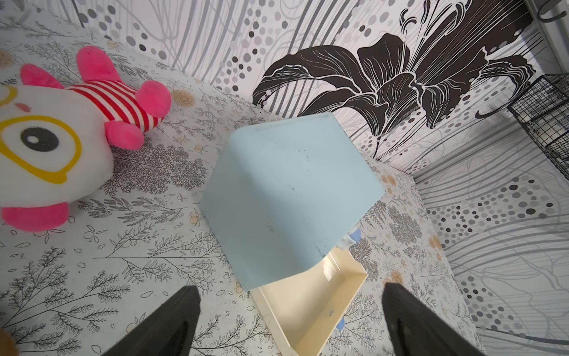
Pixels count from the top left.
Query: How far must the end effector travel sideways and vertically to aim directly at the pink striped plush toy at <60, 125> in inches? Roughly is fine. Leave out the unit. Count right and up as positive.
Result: -8, +2
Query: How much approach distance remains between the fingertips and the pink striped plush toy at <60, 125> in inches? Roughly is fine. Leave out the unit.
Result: 5
